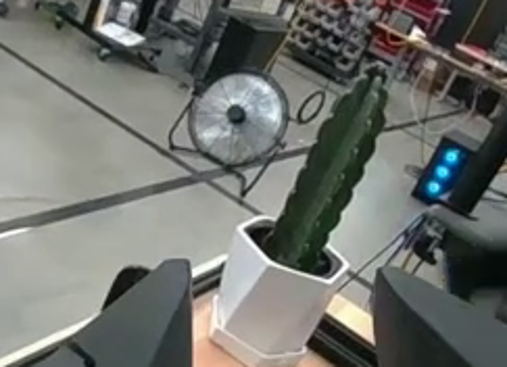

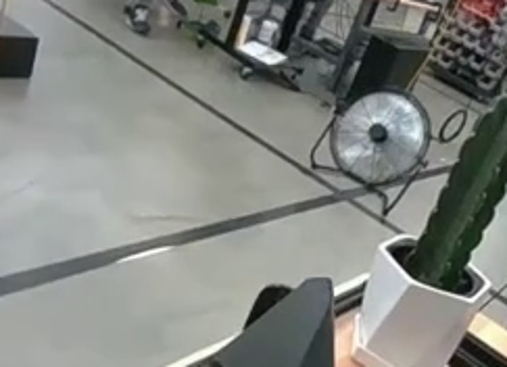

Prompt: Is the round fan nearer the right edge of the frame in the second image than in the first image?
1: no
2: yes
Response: 2

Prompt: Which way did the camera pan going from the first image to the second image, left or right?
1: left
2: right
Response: 1

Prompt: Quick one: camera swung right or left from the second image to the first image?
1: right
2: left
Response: 1

